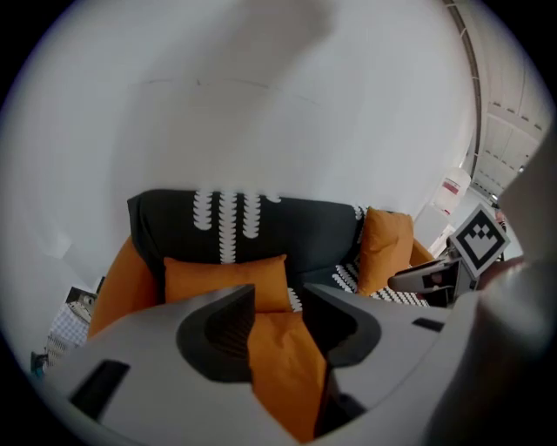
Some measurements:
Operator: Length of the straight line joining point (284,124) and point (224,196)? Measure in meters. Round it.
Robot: 0.24 meters
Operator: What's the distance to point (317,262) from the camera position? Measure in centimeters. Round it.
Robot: 54 centimeters
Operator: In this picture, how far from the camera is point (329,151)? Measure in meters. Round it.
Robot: 0.36 meters
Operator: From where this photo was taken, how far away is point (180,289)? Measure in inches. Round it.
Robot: 10 inches
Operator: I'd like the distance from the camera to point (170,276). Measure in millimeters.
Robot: 268 millimeters
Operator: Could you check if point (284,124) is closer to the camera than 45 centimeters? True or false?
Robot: true
